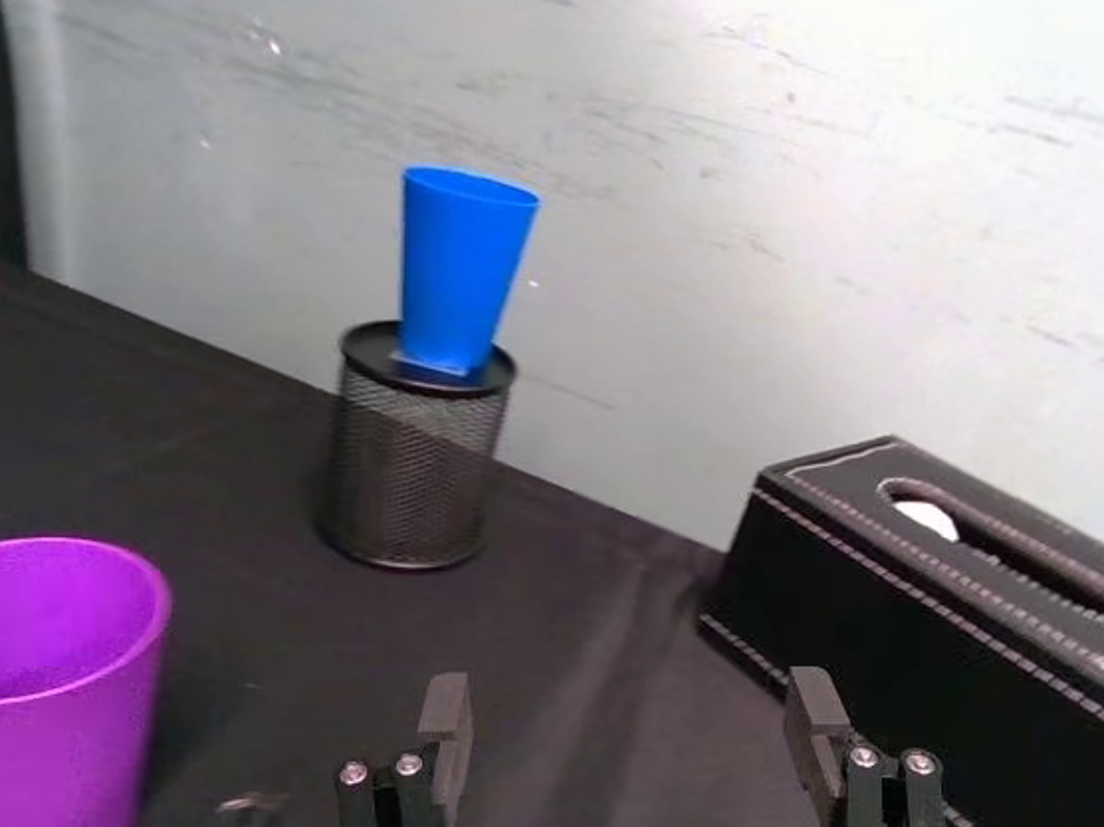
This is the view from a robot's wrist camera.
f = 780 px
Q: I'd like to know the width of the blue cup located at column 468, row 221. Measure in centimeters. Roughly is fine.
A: 5 cm
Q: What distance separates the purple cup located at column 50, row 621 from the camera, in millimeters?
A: 225 mm
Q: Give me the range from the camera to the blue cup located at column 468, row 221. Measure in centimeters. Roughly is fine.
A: 33 cm
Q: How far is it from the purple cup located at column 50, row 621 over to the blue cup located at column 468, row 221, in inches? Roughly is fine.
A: 8 in
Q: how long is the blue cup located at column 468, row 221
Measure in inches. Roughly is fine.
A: 4 in
